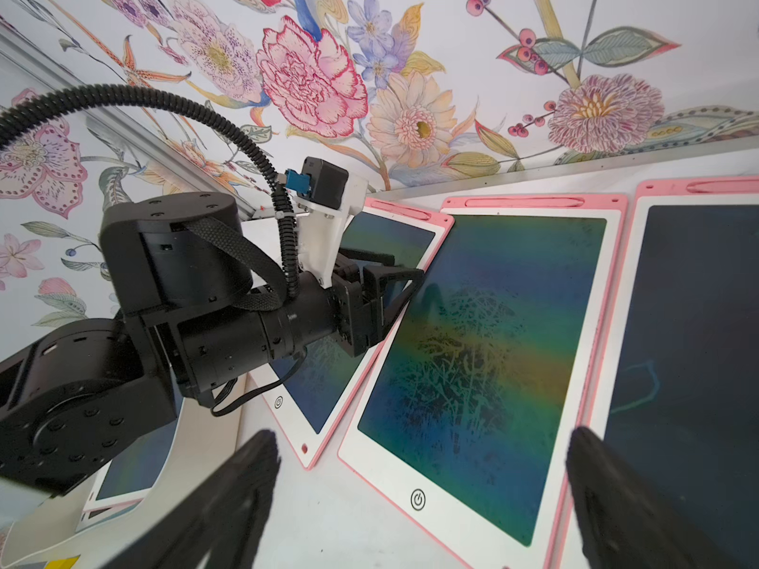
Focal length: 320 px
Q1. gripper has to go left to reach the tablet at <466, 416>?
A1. No

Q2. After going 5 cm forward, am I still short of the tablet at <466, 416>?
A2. Yes

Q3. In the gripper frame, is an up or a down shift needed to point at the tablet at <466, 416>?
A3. Down

